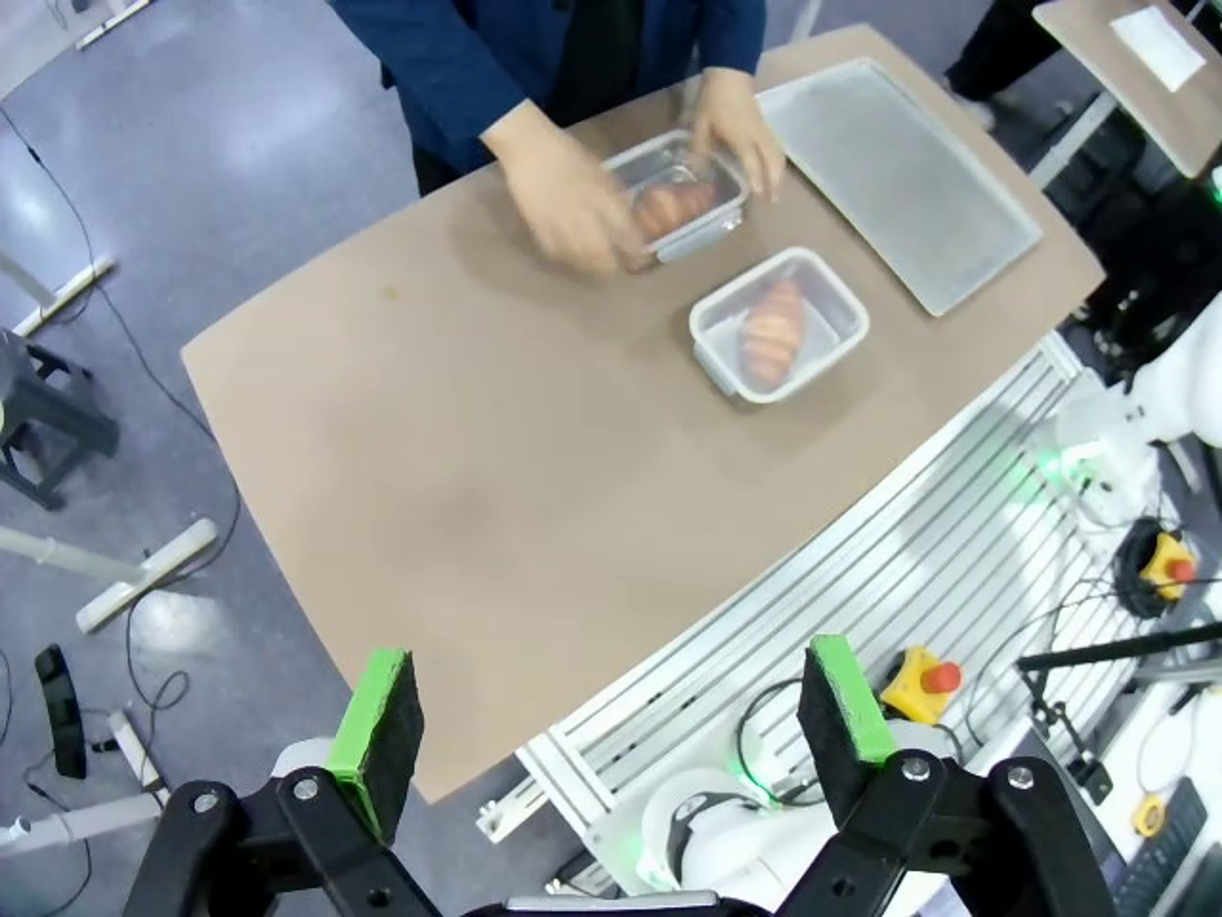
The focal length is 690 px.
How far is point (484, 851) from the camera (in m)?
1.388
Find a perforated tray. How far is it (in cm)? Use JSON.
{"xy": [936, 214], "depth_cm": 86.3}
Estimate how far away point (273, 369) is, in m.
0.723
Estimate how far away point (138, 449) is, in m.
1.551
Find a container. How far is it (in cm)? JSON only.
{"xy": [837, 323], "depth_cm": 77.5}
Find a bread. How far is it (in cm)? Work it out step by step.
Position in the image: (774, 325)
Opposite edges: (741, 335), (802, 335)
Size in pixels = 802 - 741 = 61 px
True size ≈ 6.9 cm
Distance = focal length × true size / size in pixels = 690 × 6.9 / 61 = 78.0 cm
